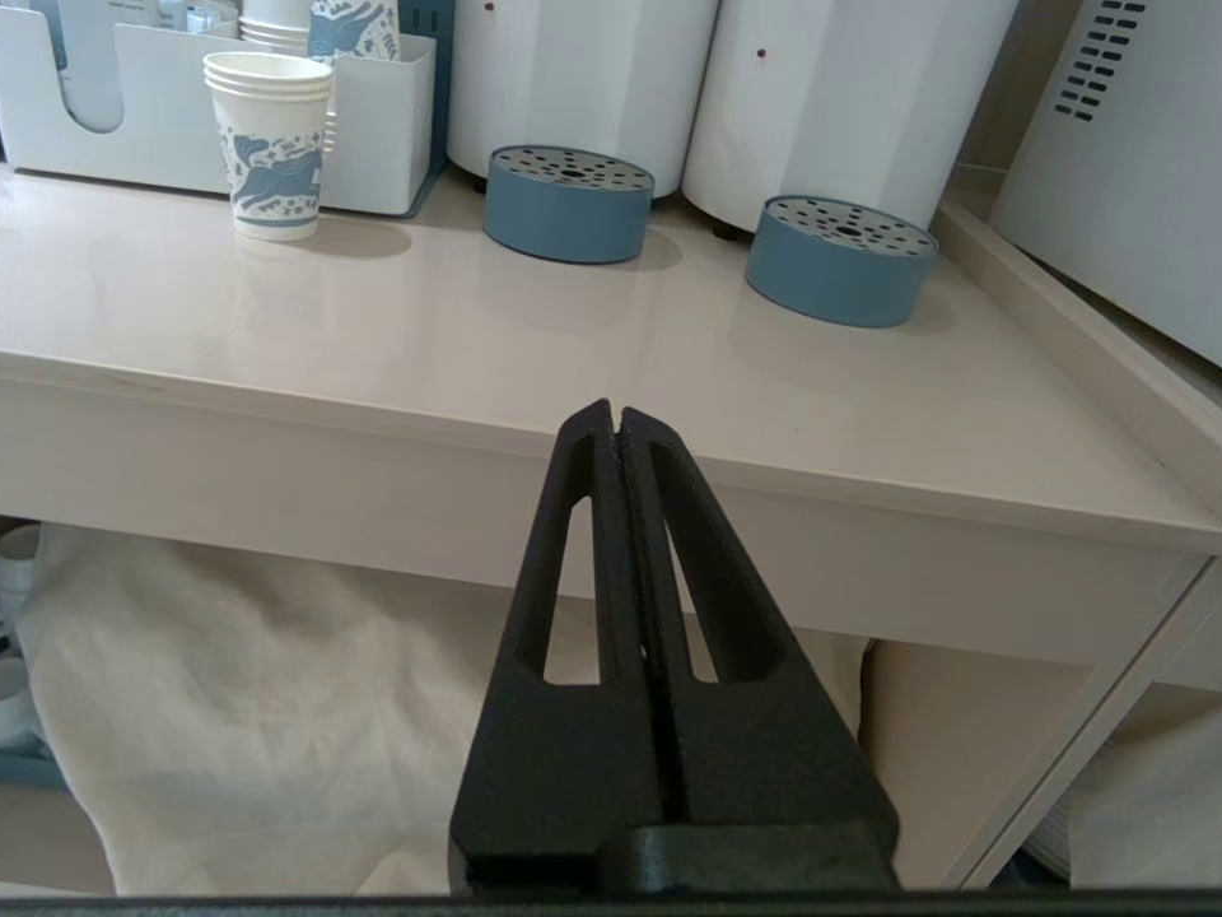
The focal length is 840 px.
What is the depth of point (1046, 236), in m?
0.689
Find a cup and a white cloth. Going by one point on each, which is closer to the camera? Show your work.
Cup: at (269, 87), depth ≈ 47.2 cm
White cloth: at (257, 679), depth ≈ 65.8 cm
Compare the depths: 47.2 < 65.8
Closer to the camera: cup
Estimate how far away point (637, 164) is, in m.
0.644
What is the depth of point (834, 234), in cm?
55.0
